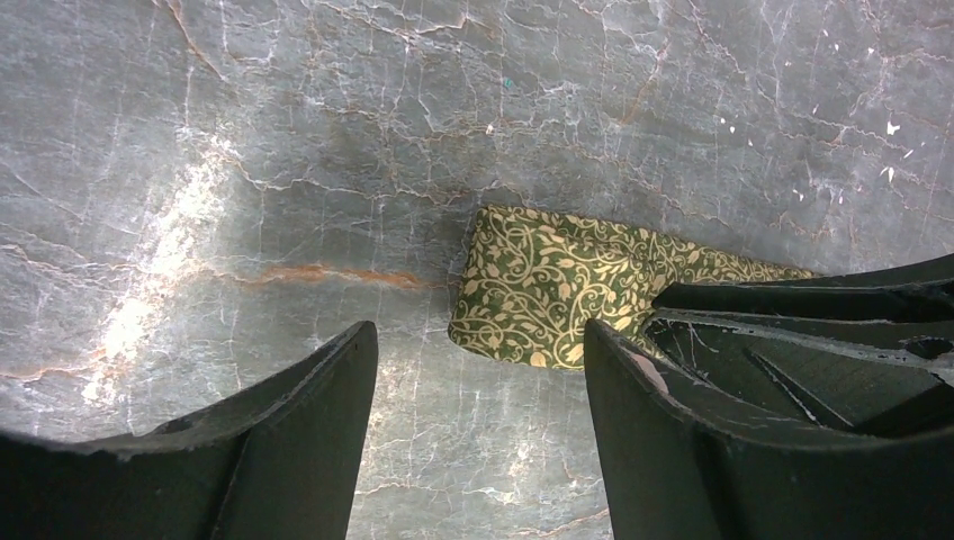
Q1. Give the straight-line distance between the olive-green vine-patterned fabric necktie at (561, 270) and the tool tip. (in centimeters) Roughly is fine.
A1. 4 centimeters

